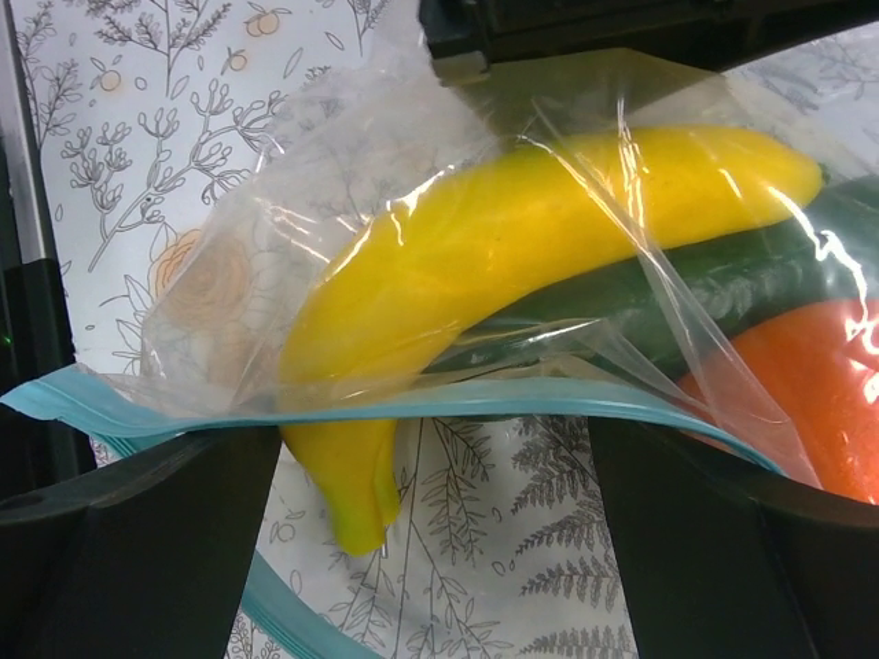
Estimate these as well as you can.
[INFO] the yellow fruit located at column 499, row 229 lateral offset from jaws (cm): right: 1.5
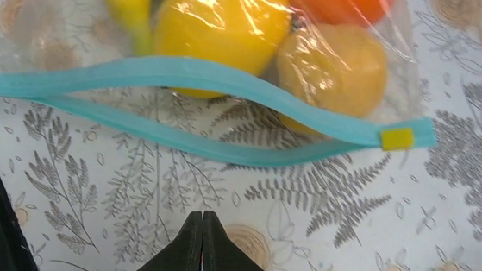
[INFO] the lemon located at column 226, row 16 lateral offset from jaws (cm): right: 1.1
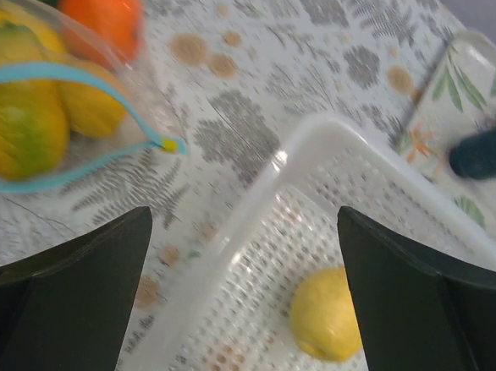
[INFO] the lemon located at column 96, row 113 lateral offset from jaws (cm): left: 11.9
